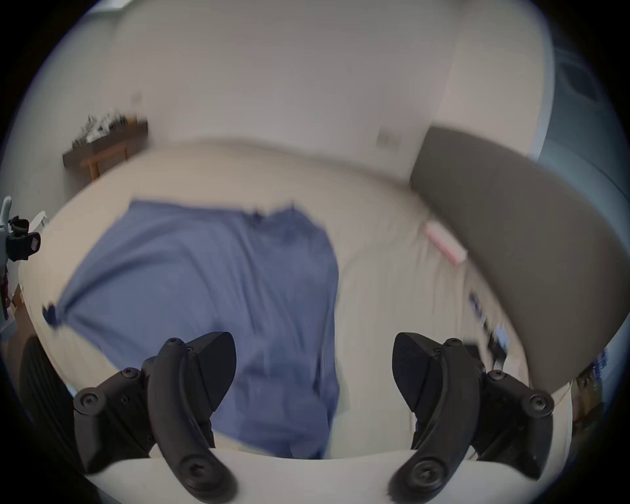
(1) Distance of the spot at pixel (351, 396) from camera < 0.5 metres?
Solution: Yes
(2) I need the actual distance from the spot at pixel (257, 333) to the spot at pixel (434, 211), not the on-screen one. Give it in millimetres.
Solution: 1066 millimetres
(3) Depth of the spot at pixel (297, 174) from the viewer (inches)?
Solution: 32.1 inches
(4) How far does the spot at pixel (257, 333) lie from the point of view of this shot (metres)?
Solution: 0.267 metres
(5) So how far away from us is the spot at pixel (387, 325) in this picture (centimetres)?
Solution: 33.1 centimetres
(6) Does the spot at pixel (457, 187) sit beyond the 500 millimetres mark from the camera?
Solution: Yes
